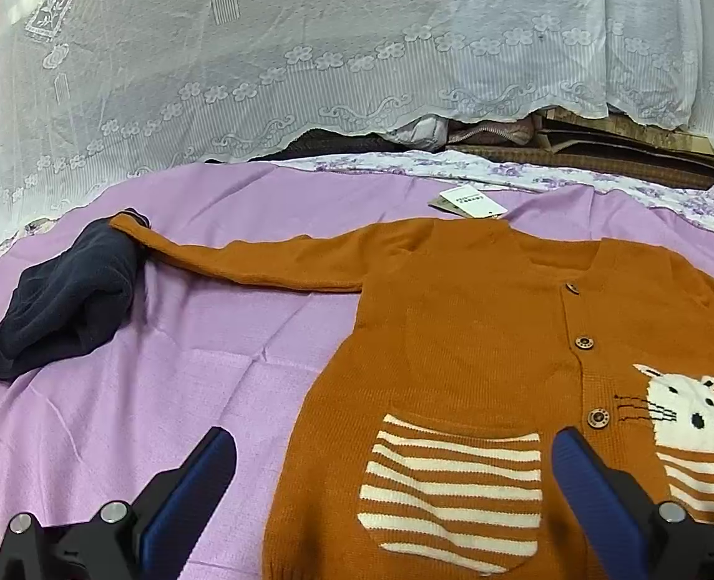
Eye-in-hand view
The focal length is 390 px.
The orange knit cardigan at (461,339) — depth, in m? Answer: 0.23 m
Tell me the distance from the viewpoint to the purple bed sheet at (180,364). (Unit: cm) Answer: 25 cm
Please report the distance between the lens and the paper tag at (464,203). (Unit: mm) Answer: 439 mm
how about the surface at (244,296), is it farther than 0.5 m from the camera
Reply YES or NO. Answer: NO
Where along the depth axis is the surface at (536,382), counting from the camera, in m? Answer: 0.19 m
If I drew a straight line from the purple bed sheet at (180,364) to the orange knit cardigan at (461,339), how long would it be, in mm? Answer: 195 mm
